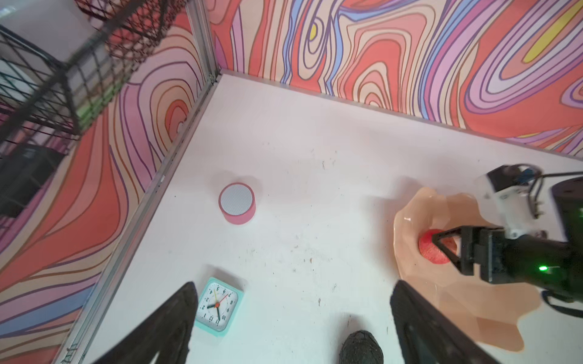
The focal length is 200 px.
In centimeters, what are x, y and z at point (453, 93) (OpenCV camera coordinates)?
(43.3, -21.6, 54.9)

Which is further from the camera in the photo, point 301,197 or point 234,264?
point 301,197

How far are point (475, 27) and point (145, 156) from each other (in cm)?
74.0

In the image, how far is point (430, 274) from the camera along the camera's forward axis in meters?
0.390

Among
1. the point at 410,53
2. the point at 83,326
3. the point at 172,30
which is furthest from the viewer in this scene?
the point at 410,53

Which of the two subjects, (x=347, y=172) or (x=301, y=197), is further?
(x=347, y=172)

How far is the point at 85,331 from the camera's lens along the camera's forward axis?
31.9 centimetres

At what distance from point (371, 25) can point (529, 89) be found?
434mm

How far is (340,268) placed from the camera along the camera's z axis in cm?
38.2

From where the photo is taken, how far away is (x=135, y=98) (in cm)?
36.7

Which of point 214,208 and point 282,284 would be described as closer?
point 282,284

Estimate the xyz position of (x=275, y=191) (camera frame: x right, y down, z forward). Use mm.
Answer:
(-37, 24, 434)

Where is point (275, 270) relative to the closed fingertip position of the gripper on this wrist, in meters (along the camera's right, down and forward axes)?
(-0.030, 0.102, 0.272)

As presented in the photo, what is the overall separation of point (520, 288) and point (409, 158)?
11.86 inches

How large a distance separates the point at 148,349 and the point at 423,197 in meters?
0.460

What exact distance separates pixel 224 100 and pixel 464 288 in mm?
647

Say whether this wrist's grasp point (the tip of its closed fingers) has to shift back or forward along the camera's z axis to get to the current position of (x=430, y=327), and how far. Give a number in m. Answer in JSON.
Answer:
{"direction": "back", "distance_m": 0.028}

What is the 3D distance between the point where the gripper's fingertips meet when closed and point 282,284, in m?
0.291

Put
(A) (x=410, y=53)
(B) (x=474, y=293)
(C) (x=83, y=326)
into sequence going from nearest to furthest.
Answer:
(C) (x=83, y=326)
(B) (x=474, y=293)
(A) (x=410, y=53)

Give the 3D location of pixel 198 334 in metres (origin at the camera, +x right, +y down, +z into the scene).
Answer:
(-0.145, 0.222, 0.312)

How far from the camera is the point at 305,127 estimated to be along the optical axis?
52.2 centimetres

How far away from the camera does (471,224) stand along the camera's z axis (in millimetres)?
419

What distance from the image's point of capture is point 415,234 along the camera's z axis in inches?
16.31

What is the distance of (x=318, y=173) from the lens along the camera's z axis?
0.468 m

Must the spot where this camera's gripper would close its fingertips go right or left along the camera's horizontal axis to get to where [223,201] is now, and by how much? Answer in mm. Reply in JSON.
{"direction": "left", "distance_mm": 119}

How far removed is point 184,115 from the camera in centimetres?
53.0

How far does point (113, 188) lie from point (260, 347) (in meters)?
0.355
